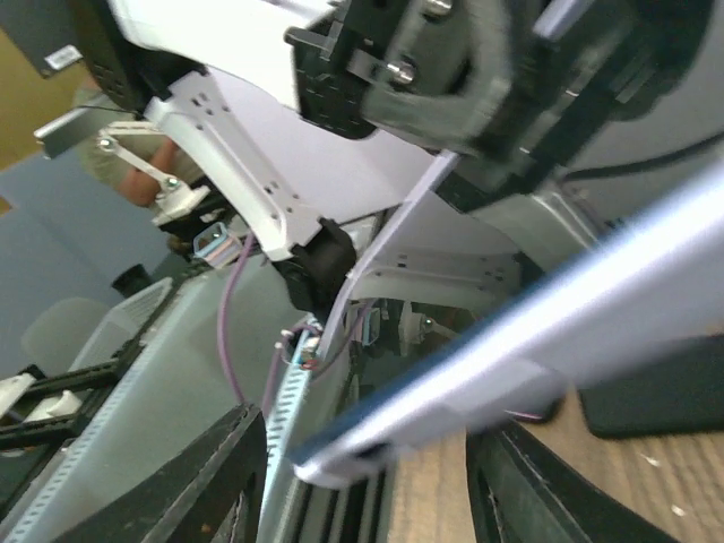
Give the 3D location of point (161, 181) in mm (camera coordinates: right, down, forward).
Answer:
(-638, -289, 1410)

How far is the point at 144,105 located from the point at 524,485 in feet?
1.458

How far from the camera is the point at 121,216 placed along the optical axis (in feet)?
11.149

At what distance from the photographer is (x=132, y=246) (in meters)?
3.459

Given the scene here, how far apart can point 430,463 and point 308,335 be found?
273 mm

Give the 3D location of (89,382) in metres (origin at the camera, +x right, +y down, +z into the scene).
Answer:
(-0.480, 0.198, 0.778)

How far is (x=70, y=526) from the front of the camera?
0.531m

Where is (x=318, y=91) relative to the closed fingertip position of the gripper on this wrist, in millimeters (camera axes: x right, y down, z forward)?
(-28, -151, 189)

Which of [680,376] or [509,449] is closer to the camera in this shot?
[509,449]

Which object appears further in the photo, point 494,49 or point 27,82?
point 27,82

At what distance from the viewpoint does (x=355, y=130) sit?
11.38 inches

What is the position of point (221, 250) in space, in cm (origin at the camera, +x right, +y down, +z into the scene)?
(-29.7, -4.5, 94.3)

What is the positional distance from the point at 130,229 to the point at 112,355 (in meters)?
2.469

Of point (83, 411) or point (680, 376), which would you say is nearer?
point (680, 376)

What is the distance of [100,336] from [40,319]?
16.0 centimetres

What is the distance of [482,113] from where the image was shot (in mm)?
86

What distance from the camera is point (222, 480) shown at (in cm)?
7.6

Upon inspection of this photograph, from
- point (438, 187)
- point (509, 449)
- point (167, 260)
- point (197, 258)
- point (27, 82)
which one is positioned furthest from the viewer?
point (167, 260)

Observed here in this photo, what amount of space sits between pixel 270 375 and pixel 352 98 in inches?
15.65

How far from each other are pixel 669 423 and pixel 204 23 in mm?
436

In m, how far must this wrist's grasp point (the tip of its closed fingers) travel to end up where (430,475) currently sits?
0.313

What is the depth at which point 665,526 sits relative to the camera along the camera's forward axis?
27.2 cm

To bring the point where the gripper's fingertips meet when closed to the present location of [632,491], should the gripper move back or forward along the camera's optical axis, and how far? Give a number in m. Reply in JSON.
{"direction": "forward", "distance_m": 0.199}

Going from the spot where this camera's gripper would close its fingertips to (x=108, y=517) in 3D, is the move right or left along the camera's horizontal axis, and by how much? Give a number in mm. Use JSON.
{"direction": "left", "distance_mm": 34}

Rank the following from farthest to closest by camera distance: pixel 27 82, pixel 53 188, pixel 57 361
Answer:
pixel 53 188, pixel 27 82, pixel 57 361

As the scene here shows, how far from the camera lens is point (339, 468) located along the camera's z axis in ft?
0.318

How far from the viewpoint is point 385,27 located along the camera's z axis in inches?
5.70
